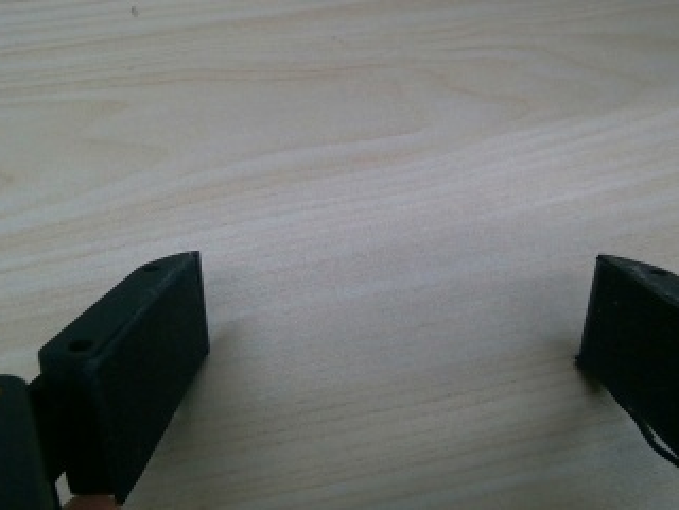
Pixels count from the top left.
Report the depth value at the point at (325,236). 0.117 metres
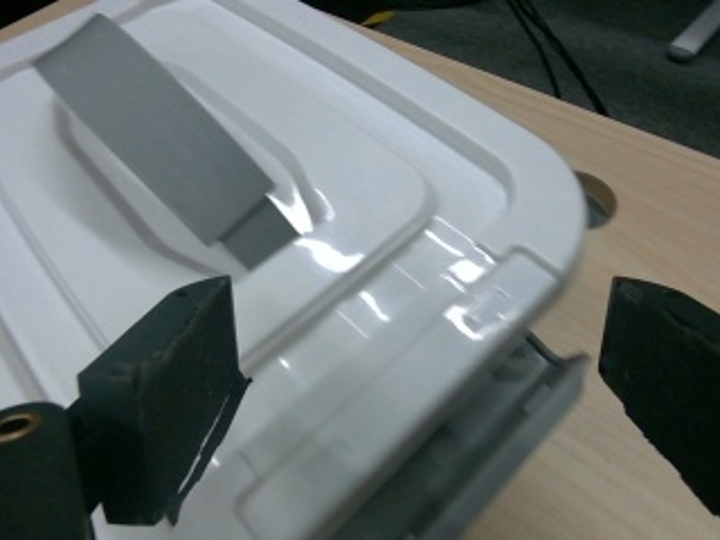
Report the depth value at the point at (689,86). 1.285 metres
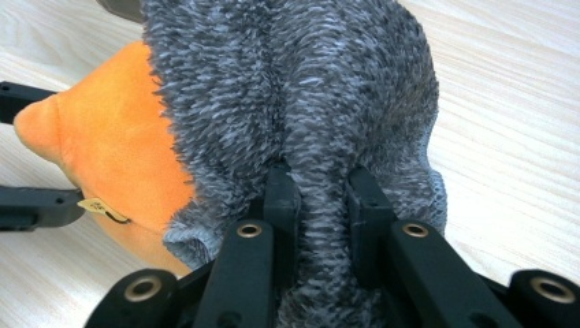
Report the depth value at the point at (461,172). 0.217 metres
